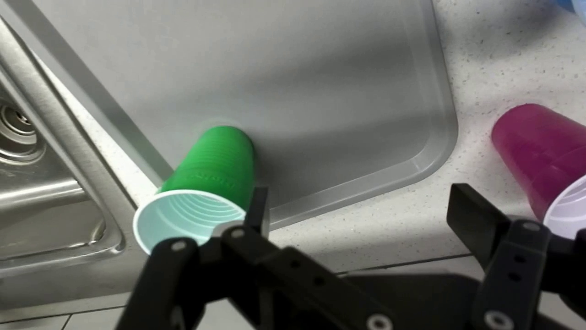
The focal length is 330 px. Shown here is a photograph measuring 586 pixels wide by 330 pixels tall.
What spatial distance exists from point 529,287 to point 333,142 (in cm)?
26.8

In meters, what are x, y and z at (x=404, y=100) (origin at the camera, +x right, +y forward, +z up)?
(0.102, 0.315, 0.057)

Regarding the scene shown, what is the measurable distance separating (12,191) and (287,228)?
45.0 centimetres

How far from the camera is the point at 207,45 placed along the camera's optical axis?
286mm

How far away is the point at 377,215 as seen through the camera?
15.92 inches

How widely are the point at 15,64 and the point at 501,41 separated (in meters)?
0.426

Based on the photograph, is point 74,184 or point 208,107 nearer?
point 208,107

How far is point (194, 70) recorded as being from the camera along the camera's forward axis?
0.979 ft

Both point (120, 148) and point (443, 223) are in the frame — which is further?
point (443, 223)

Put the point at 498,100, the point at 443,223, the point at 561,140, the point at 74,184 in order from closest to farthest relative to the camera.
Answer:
the point at 561,140 < the point at 498,100 < the point at 443,223 < the point at 74,184

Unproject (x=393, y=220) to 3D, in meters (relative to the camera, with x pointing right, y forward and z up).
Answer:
(0.119, 0.408, -0.072)

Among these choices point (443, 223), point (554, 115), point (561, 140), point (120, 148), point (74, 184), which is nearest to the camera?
point (561, 140)

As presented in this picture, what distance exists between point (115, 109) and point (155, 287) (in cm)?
27.5

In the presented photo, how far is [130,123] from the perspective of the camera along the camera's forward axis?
0.326m

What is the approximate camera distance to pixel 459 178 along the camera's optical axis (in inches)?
14.68

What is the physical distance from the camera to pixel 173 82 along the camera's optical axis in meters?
0.305

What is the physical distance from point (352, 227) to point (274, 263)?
33.7cm

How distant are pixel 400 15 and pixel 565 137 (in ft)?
0.523

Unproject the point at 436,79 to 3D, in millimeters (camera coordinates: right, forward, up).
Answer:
(121, 289, 71)

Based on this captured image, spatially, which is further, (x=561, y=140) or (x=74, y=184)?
(x=74, y=184)

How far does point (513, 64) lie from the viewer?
0.983 ft

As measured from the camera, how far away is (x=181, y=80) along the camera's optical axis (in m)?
0.304

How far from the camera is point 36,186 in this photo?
52.0cm
